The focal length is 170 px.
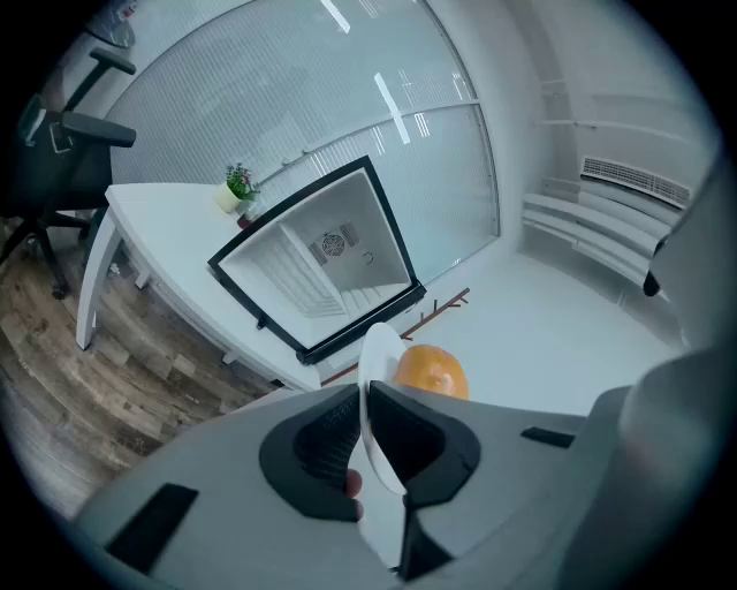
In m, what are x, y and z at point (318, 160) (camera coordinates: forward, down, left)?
(0.669, -0.621, 0.232)

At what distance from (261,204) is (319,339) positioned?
2.101 ft

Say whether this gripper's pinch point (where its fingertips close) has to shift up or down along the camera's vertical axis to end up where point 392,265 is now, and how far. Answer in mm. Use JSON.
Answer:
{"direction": "up", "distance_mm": 157}

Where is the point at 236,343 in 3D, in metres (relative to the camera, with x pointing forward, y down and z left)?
(0.344, 0.115, 0.311)

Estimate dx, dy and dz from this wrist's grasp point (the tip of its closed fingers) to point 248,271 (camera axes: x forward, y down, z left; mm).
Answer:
(322, -121, 349)

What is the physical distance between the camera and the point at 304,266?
2.002 ft

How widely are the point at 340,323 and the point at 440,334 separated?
76.5 cm

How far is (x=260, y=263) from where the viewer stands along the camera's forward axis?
20.84 inches

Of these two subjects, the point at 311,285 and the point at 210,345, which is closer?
the point at 311,285

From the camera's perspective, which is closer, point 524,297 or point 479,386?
point 479,386

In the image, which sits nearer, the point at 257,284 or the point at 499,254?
the point at 257,284

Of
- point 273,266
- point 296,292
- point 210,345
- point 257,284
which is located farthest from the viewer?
point 210,345

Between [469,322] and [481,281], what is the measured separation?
42.7 centimetres

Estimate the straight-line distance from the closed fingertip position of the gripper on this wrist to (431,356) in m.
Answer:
0.050

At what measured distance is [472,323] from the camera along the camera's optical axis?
1044mm

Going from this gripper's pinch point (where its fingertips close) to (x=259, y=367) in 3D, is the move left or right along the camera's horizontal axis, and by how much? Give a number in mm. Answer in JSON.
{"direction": "left", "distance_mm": 303}

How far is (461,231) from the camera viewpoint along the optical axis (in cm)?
114.0

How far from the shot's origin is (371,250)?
0.668 meters

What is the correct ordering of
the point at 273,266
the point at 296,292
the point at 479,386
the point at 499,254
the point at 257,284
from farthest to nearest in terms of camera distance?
the point at 499,254
the point at 479,386
the point at 296,292
the point at 273,266
the point at 257,284

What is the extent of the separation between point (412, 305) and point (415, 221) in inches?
26.42

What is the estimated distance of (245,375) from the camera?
1045 millimetres

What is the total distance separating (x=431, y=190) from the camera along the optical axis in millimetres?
925

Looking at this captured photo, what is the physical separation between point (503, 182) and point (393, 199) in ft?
3.221

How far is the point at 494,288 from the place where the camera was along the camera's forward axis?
1179mm

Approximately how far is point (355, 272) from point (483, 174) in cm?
120.5

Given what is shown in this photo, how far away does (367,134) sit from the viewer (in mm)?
671

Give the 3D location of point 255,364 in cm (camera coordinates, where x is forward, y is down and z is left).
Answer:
(39.7, 18.6, 30.2)
